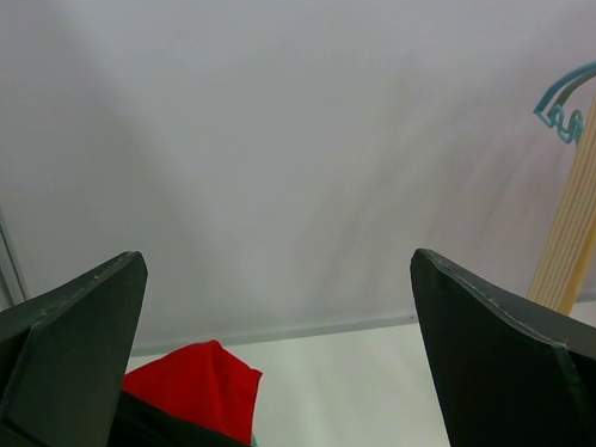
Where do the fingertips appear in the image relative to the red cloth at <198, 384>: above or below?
In the image, the fingertips are above the red cloth at <198, 384>.

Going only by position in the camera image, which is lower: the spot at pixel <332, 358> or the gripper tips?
The spot at pixel <332, 358> is lower in the camera image.

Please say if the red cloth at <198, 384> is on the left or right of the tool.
Easy: left.

